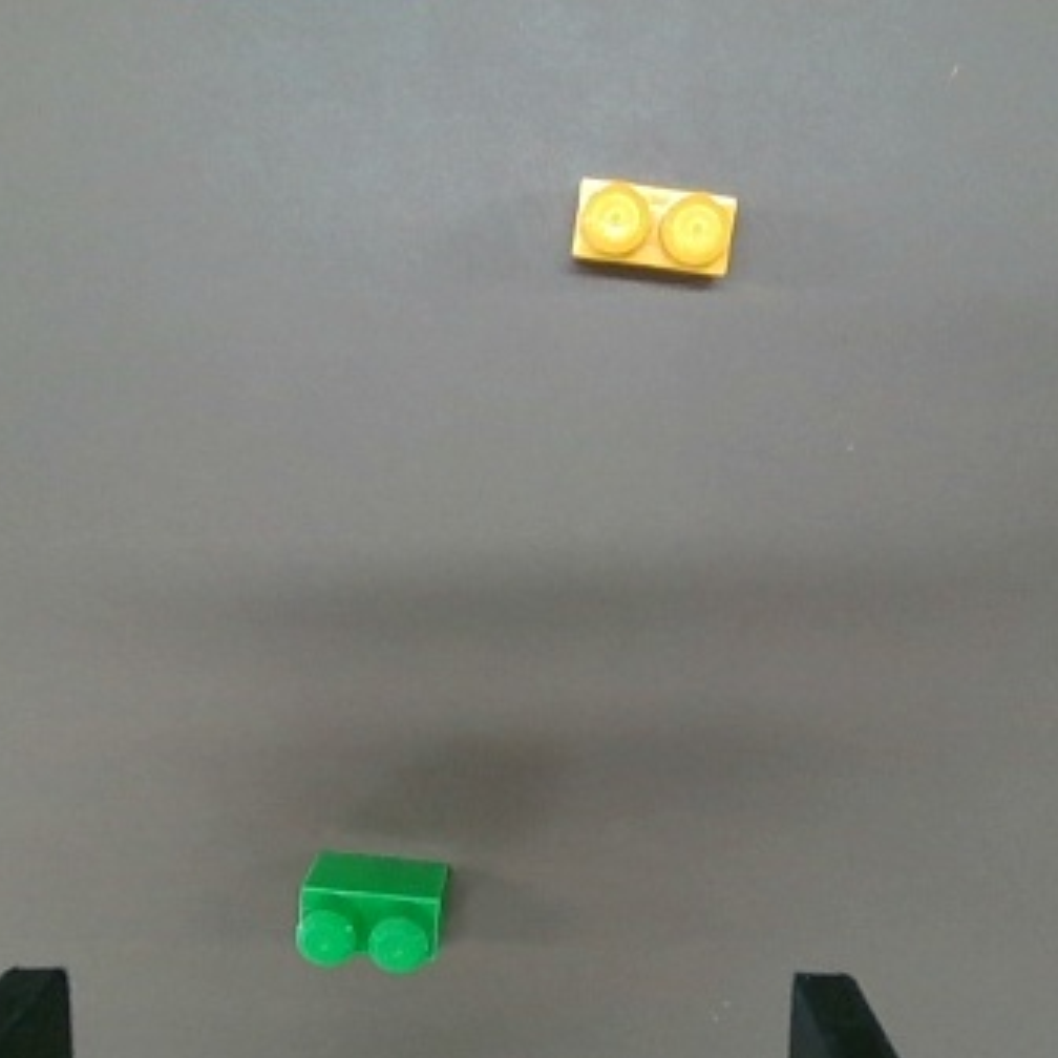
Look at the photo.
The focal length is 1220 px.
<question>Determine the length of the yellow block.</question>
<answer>~59 mm</answer>
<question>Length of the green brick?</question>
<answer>~64 mm</answer>
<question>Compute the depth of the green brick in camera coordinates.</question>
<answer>~545 mm</answer>
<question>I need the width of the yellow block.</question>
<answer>~33 mm</answer>
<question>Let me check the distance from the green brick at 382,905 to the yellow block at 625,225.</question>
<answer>~312 mm</answer>
